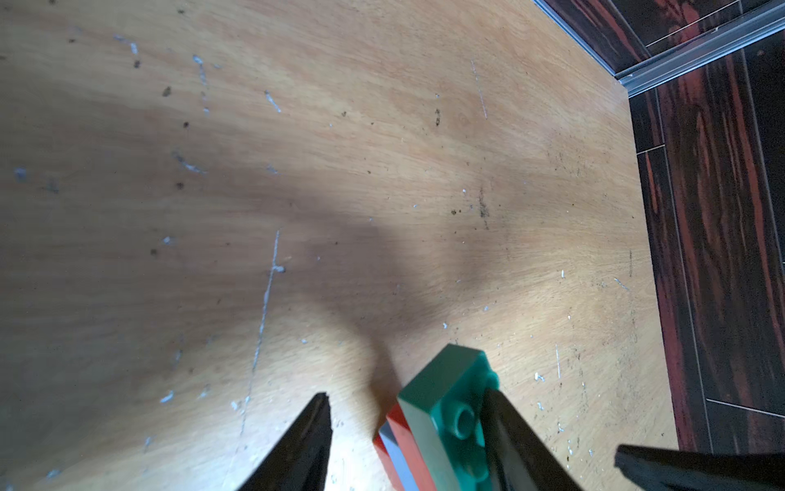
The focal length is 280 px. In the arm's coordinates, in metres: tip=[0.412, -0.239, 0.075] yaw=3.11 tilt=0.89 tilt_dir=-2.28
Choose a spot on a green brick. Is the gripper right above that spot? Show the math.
Green brick: pixel (440, 423)
Going straight down, the gripper lands at: (401, 404)
Gap right in the picture ≈ 0.004 m
Gap up in the picture ≈ -0.002 m
Picture right, in the arm's axes = (cos(yaw), sin(yaw)) = (cos(3.11), sin(3.11)) = (-1.000, 0.032)
Picture up, in the arm's axes = (-sin(yaw), cos(yaw)) = (-0.032, -1.000)
Move = gap right · picture right + gap up · picture up = 0.004 · (-1.000, 0.032) + (-0.002) · (-0.032, -1.000) = (-0.004, 0.002) m
Goal = tip + move = (0.412, -0.239) + (-0.004, 0.002) = (0.408, -0.237) m
Length of the move = √((-0.004)² + 0.002²) = 0.004 m
Lined up (within 0.02 m)? 0.004 < 0.02, so yes
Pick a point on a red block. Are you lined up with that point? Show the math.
Red block: pixel (412, 462)
Going straight down, the gripper lands at: (401, 404)
Gap right in the picture ≈ 0.023 m
Gap up in the picture ≈ -0.032 m
Picture right, in the arm's axes = (cos(yaw), sin(yaw)) = (cos(3.11), sin(3.11)) = (-1.000, 0.032)
Picture up, in the arm's axes = (-sin(yaw), cos(yaw)) = (-0.032, -1.000)
Move = gap right · picture right + gap up · picture up = 0.023 · (-1.000, 0.032) + (-0.032) · (-0.032, -1.000) = (-0.022, 0.033) m
Goal = tip + move = (0.412, -0.239) + (-0.022, 0.033) = (0.390, -0.206) m
Length of the move = √((-0.022)² + 0.033²) = 0.040 m
Lined up (within 0.02 m)? 0.040 ≥ 0.02, so no
